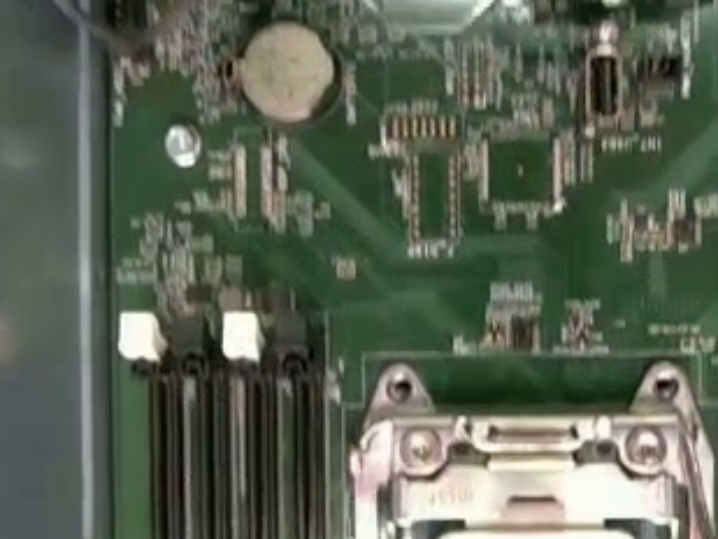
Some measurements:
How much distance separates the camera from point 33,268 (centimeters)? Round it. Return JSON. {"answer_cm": 18}
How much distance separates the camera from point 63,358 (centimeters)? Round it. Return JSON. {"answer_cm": 19}
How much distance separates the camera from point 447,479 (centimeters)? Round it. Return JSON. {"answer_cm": 19}
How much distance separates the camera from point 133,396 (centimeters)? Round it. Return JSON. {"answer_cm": 20}
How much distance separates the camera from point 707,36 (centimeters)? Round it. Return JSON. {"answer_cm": 19}
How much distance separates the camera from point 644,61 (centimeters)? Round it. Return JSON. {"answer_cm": 18}
